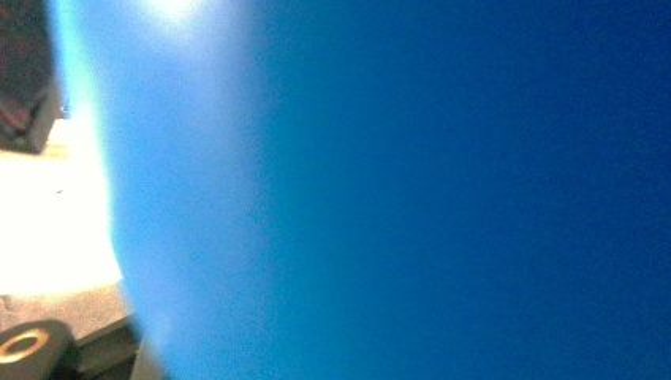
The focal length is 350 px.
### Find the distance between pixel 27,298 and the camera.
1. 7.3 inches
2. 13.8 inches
2

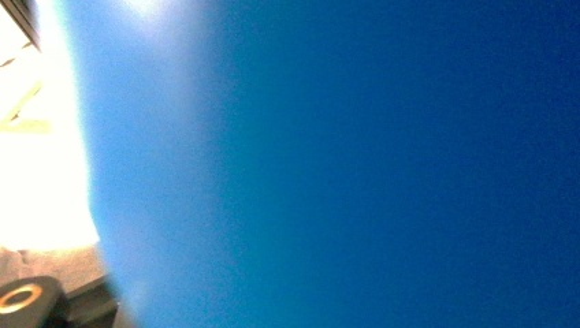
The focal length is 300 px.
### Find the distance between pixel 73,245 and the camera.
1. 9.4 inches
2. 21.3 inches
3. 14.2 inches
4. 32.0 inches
3

